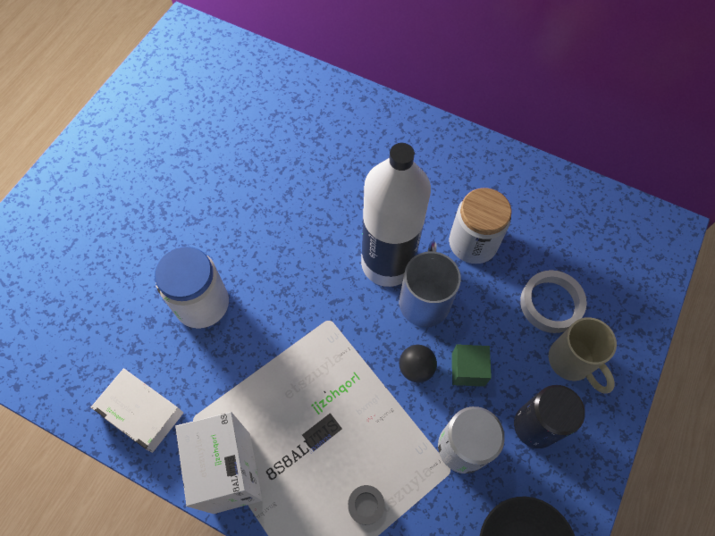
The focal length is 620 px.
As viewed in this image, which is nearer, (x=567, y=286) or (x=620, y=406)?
(x=620, y=406)

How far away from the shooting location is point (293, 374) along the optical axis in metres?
0.952

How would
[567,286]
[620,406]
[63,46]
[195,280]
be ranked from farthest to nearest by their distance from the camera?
1. [63,46]
2. [567,286]
3. [620,406]
4. [195,280]

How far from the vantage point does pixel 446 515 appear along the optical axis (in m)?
0.872

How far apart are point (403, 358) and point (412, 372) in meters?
0.025

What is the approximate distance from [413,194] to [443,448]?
0.351 meters

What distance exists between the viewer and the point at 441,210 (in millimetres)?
1076

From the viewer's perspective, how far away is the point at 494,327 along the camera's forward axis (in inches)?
38.90

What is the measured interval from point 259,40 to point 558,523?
100.0cm

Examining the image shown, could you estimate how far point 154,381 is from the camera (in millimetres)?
946

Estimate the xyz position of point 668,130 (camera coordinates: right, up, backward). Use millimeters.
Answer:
(478, 211, -959)

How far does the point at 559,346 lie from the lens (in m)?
0.920

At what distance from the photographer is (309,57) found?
1.214 m

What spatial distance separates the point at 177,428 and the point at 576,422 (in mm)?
506

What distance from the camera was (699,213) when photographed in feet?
3.531

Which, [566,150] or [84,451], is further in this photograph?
[566,150]

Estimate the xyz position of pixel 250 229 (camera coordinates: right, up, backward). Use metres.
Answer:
(-0.181, 0.066, -1.056)
